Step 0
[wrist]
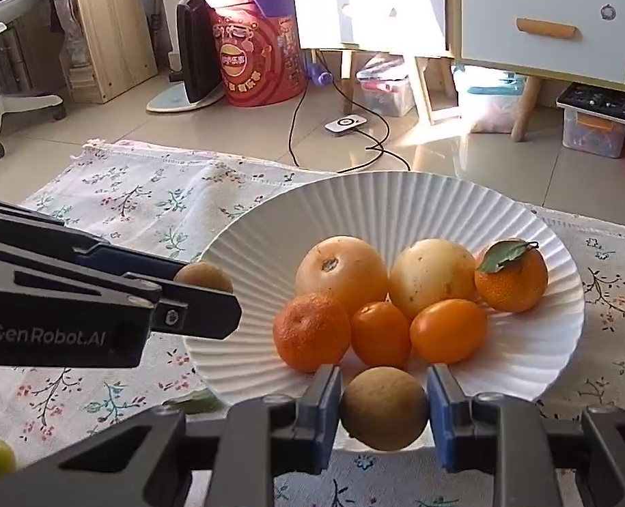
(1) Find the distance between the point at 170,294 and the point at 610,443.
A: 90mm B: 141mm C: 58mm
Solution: B
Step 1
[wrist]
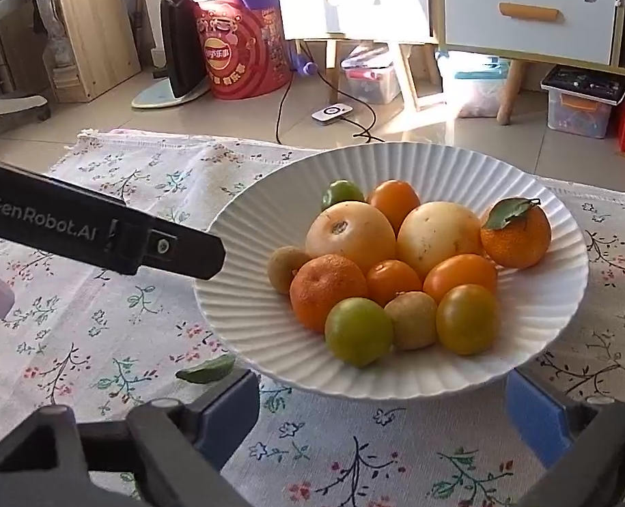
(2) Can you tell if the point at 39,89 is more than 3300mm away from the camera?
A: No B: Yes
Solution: A
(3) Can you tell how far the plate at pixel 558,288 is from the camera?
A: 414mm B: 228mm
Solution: B
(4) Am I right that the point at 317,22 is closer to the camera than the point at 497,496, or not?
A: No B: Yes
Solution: A
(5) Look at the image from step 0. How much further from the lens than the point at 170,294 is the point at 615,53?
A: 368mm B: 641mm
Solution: B
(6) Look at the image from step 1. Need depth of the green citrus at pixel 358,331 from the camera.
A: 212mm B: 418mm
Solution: A
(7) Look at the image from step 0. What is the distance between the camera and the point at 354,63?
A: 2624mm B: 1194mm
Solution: B
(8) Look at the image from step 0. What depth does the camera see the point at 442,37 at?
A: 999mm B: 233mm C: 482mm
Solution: A
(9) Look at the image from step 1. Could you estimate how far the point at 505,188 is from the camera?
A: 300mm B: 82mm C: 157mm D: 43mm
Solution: A
